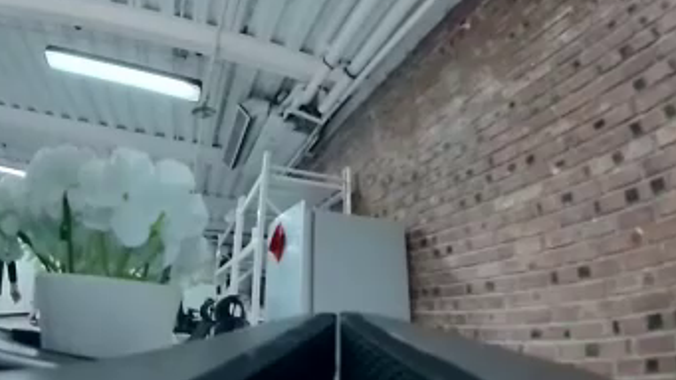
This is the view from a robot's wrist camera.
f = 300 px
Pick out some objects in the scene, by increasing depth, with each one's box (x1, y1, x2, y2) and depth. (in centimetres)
1. fluorescent ceiling light: [46, 48, 202, 101]; 166.8 cm
2. white metal rack: [216, 152, 353, 325]; 194.3 cm

